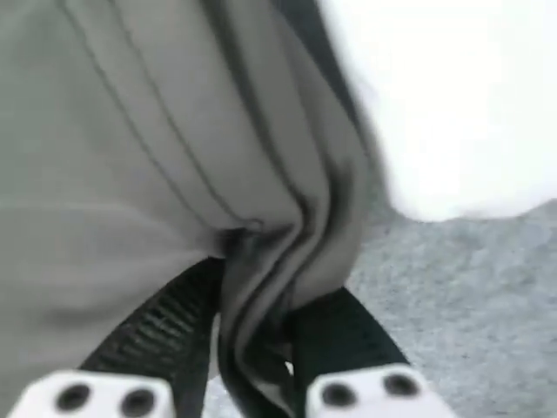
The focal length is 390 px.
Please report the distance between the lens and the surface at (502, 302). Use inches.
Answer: Approximately 5.0 in
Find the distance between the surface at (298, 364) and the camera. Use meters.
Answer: Approximately 0.086 m
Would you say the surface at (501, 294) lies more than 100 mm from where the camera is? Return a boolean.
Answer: True
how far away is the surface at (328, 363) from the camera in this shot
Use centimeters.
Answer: Approximately 8.5 cm
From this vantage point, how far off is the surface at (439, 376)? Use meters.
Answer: Approximately 0.153 m
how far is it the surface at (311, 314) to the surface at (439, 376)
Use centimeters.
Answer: Approximately 8.4 cm
